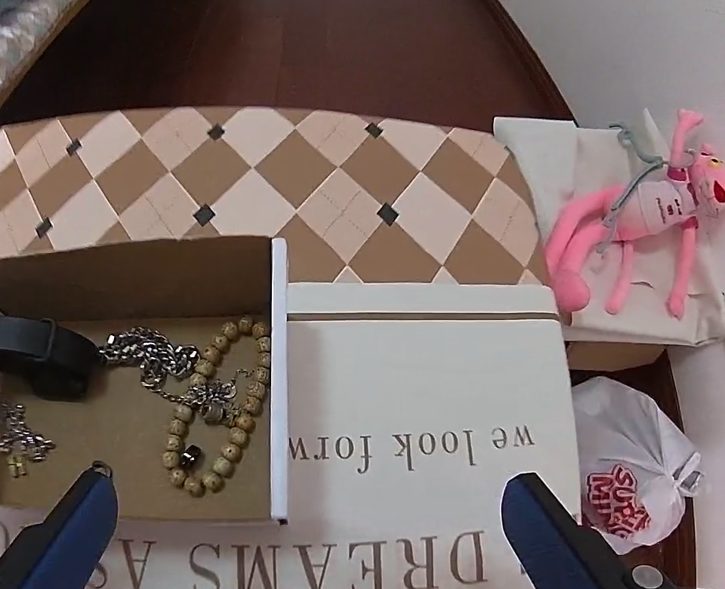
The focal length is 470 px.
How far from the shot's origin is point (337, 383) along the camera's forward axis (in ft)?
0.811

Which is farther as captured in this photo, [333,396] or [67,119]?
[67,119]

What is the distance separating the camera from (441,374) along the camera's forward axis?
0.847 ft

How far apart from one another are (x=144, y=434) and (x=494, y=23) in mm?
1755

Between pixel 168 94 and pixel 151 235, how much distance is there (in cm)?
95.5

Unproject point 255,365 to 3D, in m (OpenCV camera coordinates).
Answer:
(-0.057, 0.038, 0.242)

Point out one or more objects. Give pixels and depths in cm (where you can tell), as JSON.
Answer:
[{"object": "heavy steel chain", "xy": [154, 356]}, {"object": "shallow cardboard box", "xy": [282, 374], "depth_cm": 17.1}, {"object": "wooden bead bracelet", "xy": [222, 412]}, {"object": "rubbery black band", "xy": [26, 344]}]

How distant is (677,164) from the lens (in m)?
0.603

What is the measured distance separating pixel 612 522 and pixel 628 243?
17.50 inches

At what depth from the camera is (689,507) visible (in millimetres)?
595

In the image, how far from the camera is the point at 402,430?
239 millimetres

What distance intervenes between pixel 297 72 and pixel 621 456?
1114 millimetres

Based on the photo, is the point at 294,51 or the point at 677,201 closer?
the point at 677,201

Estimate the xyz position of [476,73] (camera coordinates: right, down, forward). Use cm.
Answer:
(34.8, -65.2, 123.8)

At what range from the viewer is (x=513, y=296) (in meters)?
0.292

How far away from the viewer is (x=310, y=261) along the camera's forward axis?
0.283m

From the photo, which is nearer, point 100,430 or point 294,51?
point 100,430

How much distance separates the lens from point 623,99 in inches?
33.05
